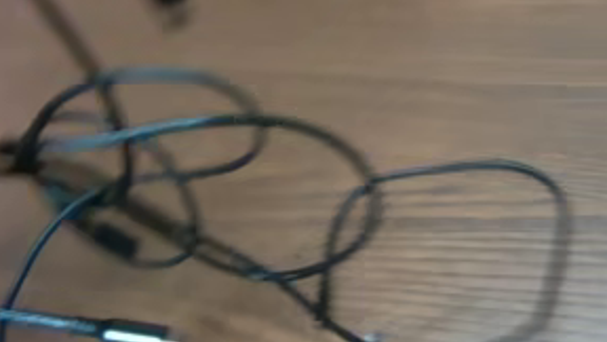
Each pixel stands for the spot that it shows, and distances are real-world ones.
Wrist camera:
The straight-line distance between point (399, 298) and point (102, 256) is 23.8 cm.
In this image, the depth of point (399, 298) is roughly 44.2 cm.
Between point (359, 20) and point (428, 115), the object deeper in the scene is point (359, 20).
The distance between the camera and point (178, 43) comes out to 65.6 cm.
